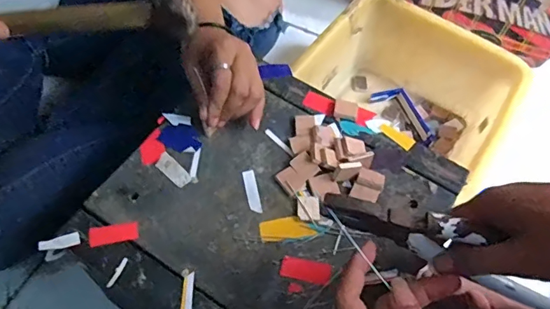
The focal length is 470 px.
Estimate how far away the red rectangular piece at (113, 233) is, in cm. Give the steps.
Endpoints: (88, 238), (138, 230)
Actual span ~ 4.4 cm
Span in the image = sqrt((138 - 88)**2 + (238 - 230)**2) = 51 px
Distance = focal length * actual span / span in the image = 470 * 4.4 / 51 = 40.5 cm
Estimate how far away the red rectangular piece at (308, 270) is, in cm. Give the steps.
Endpoints: (280, 265), (331, 275)
Actual span ~ 4.4 cm
Span in the image = sqrt((331 - 280)**2 + (275 - 265)**2) = 52 px
Distance = focal length * actual span / span in the image = 470 * 4.4 / 52 = 39.8 cm
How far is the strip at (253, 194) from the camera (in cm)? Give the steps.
Endpoints: (247, 170), (257, 213)
Actual span ~ 4.0 cm
Span in the image = sqrt((257 - 247)**2 + (213 - 170)**2) = 44 px
Distance = focal length * actual span / span in the image = 470 * 4.0 / 44 = 42.7 cm
